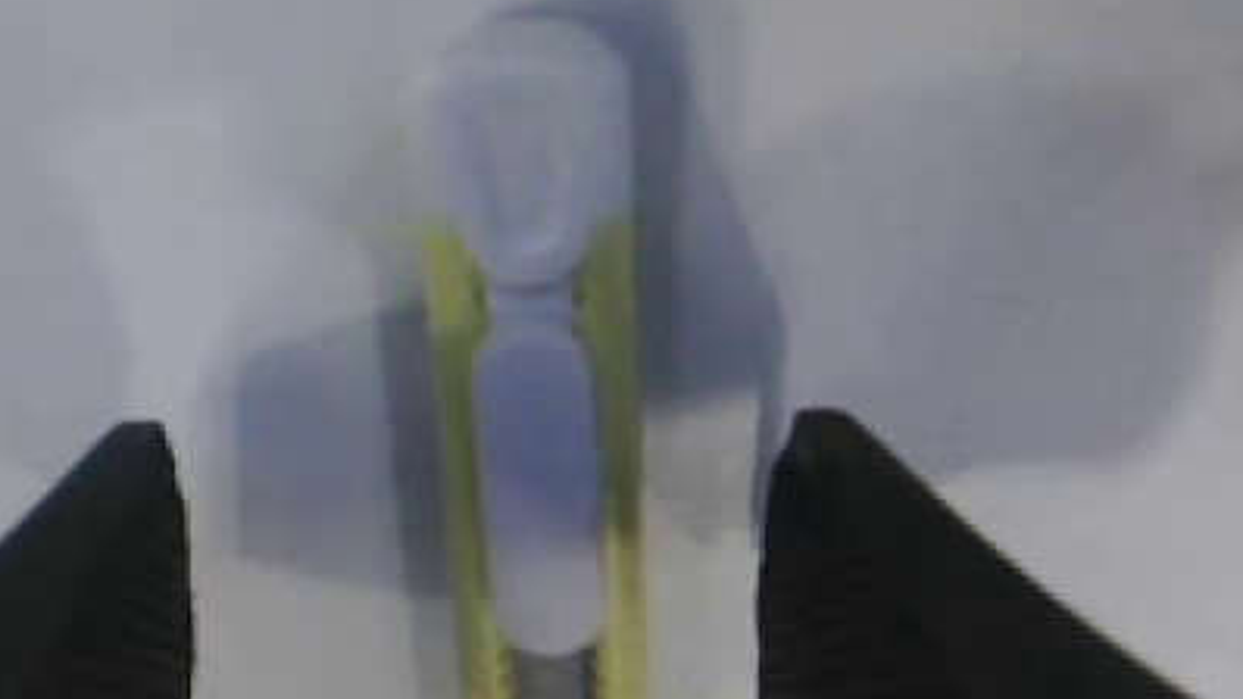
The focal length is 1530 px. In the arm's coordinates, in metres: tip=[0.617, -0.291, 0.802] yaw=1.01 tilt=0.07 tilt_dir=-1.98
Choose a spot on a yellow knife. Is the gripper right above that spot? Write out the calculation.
Yellow knife: at (535, 697)
Going straight down, the gripper lands at: (463, 461)
Gap right in the picture ≈ 0.006 m
Gap up in the picture ≈ -0.019 m
Picture right, in the arm's axes = (cos(yaw), sin(yaw)) = (cos(1.01), sin(1.01)) = (0.532, 0.847)
Picture up, in the arm's axes = (-sin(yaw), cos(yaw)) = (-0.847, 0.532)
Move = gap right × picture right + gap up × picture up = 0.006 × (0.532, 0.847) + (-0.019) × (-0.847, 0.532) = (0.019, -0.005) m
New position = tip + move = (0.617, -0.291) + (0.019, -0.005) = (0.636, -0.296) m
Length of the move = √(0.019² + (-0.005)²) = 0.01965 m
Lined up (within 0.02 m)? 0.01965 < 0.02, so yes
